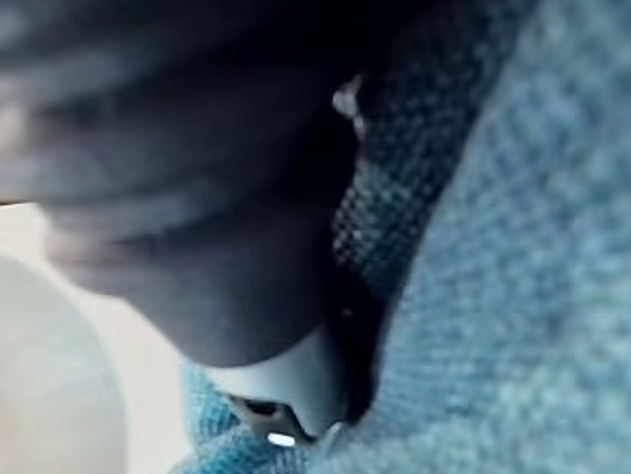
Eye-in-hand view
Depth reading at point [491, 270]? Roughly 7.6 centimeters
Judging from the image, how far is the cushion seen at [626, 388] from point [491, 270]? Roughly 2.5 centimeters
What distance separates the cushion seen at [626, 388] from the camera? Roughly 5.9 centimeters
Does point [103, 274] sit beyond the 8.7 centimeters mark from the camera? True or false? False
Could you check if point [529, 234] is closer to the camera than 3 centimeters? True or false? False
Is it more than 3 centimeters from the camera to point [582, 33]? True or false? True
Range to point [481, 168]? Roughly 7.7 centimeters
